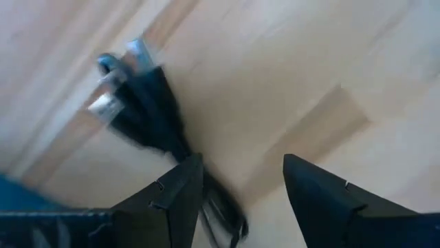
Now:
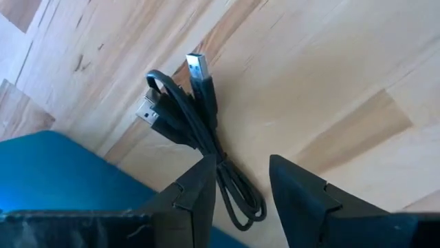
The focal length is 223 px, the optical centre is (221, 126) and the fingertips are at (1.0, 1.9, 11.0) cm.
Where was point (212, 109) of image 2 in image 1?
[168, 106]
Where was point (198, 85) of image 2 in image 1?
[146, 78]
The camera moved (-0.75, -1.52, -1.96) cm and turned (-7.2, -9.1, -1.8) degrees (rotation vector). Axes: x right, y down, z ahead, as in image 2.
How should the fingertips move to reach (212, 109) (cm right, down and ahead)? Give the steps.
Same point in image 1: (168, 106)
Lens distortion: small
Corrected for the turn = (168, 106) rotated by (7.2, 9.1, 1.8) degrees = (205, 77)
Shift in y = 77 - 109 = -32 px
Pixels from centre = 77 - 126 = -49 px
Depth = (focal length * move down - pixels from centre * move ahead) / shift = (223 * (-1.52) - (-49) * (-1.96)) / (-32) = (-338.96 - 96.04) / (-32) = -435 / (-32) = 13.6 cm
Right of the camera = (x - centre x) * depth / focal length = (212 - 221) * 13.6 / 223 = -0.5 cm
Down from the camera = (y - centre y) * depth / focal length = (109 - 126) * 13.6 / 223 = -1.0 cm
From the fingertips = (right, down, depth) - fingertips = (-0.5, -1.0, 13.6) - (1.0, 1.9, 11.0) = (-1.5, -2.9, 2.6) cm
If I closed now, would that point be between the fingertips? no
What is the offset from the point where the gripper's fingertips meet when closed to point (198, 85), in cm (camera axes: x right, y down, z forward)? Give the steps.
Same point in image 1: (146, 78)
Lens distortion: small
Corrected for the turn = (146, 78) rotated by (7.2, 9.1, 1.8) degrees = (184, 48)
Shift in y = 48 - 85 = -37 px
Pixels from centre = 48 - 126 = -78 px
Depth = (focal length * move down - pixels from centre * move ahead) / shift = (223 * (-1.52) - (-78) * (-1.96)) / (-37) = (-338.96 - 152.88) / (-37) = -491.84 / (-37) = 13.3 cm
Right of the camera = (x - centre x) * depth / focal length = (198 - 221) * 13.3 / 223 = -1.4 cm
Down from the camera = (y - centre y) * depth / focal length = (85 - 126) * 13.3 / 223 = -2.4 cm
From the fingertips = (right, down, depth) - fingertips = (-1.4, -2.4, 13.3) - (1.0, 1.9, 11.0) = (-2.4, -4.3, 2.3) cm
If I closed now, would that point be between the fingertips? no
